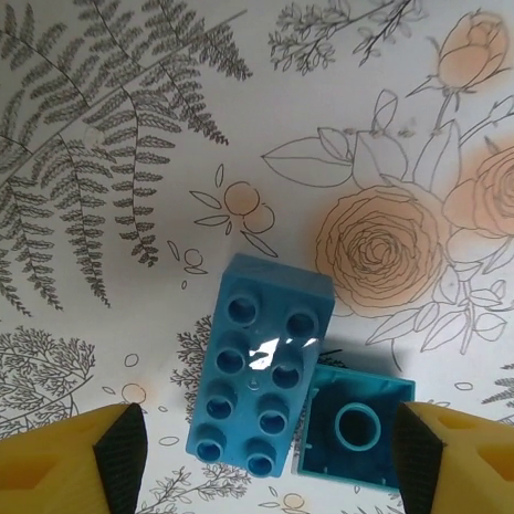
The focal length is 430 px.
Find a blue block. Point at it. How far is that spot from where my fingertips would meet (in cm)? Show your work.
Where the fingertips would meet: at (267, 423), depth: about 9.4 cm
Blue block: at (273, 310), depth: about 11.7 cm
Ahead = object depth - fingertip depth = 11.7 - 9.4 = 2.3 cm
Right of the fingertips: about 0.2 cm
Down from the fingertips: about -2.2 cm
Total distance = sqrt(ahead^2 + right^2 + down^2) = sqrt(2.3^2 + 0.2^2 + (-2.2)^2) = 3.2 cm
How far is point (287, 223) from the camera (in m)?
0.130
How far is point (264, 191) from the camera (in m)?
0.128
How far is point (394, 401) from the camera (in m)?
0.132
